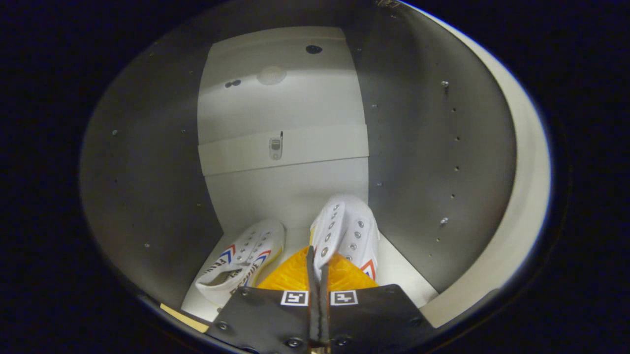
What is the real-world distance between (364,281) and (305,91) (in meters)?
0.335

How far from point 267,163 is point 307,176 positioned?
8.0 centimetres

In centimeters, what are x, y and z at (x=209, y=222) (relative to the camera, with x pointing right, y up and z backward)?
(-22.7, -9.3, -27.0)

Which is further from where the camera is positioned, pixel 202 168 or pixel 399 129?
pixel 202 168

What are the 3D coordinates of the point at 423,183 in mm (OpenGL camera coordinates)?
(117, 0, -155)

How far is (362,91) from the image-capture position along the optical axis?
10.47 inches

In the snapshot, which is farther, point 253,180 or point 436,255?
point 253,180

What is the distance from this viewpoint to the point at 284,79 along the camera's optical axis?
249 mm

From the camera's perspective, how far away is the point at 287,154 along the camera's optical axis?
0.957ft

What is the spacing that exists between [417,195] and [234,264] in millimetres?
261

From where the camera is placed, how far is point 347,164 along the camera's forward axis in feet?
1.022

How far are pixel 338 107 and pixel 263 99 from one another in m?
0.147

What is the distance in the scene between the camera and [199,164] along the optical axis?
0.259 meters

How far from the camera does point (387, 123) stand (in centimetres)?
21.0

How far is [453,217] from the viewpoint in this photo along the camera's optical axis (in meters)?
0.107

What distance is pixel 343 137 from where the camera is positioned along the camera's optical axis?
11.59 inches

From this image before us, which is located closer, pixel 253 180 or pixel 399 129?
pixel 399 129

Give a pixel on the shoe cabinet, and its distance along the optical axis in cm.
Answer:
(433, 148), 12.9 cm
